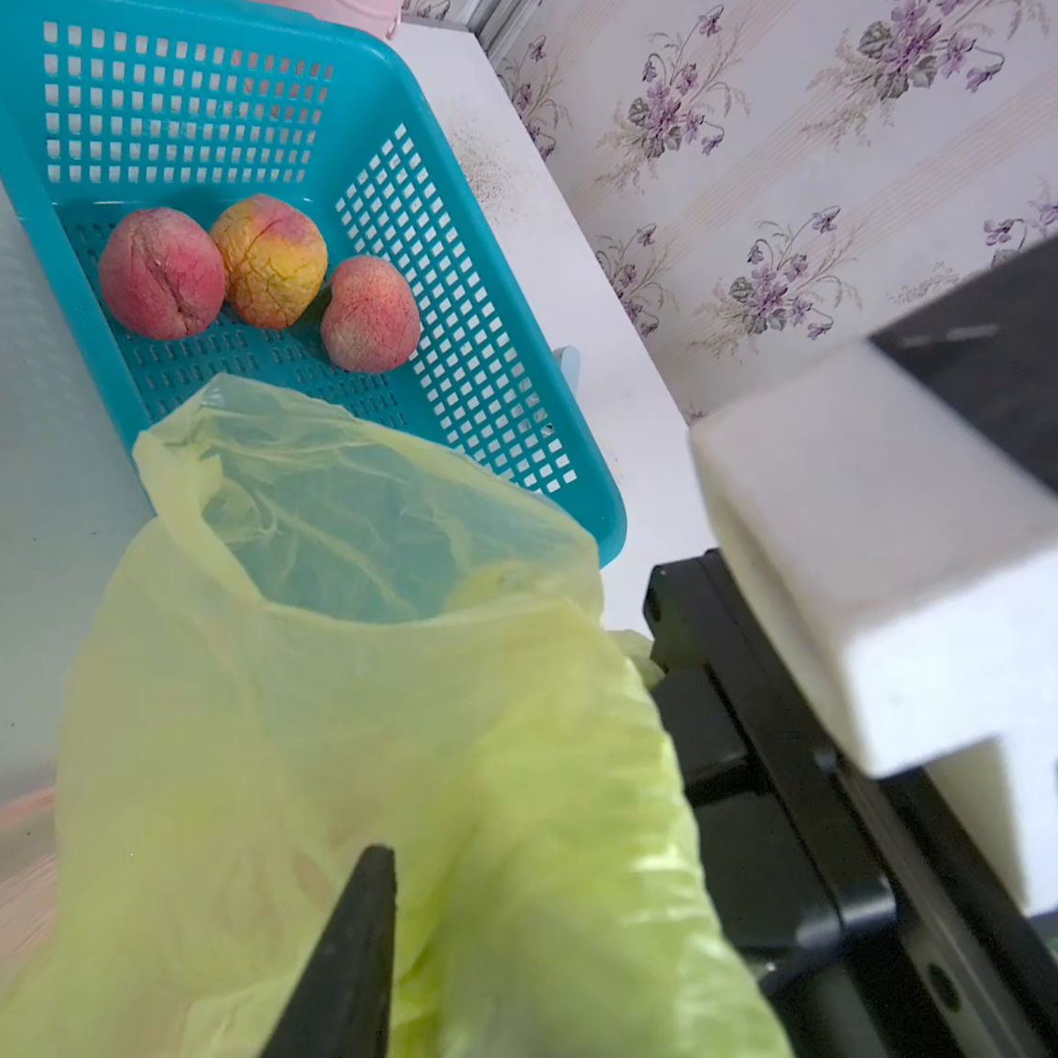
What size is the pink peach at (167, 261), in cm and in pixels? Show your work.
Physical size ≈ 6.3 cm
Opposite edges: (143, 335), (183, 214)
Size in pixels = √((183 - 143)² + (335 - 214)²) = 127 px
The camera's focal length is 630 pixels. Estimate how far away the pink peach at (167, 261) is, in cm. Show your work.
Distance = focal length · physical size / size in pixels = 630 · 6.3 / 127 = 31.3 cm
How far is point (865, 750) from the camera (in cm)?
6.2
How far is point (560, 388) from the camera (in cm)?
40.1
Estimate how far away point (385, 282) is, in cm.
39.3
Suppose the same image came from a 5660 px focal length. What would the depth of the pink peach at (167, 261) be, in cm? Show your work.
Distance = focal length · physical size / size in pixels = 5660 · 6.3 / 127 = 280.8 cm
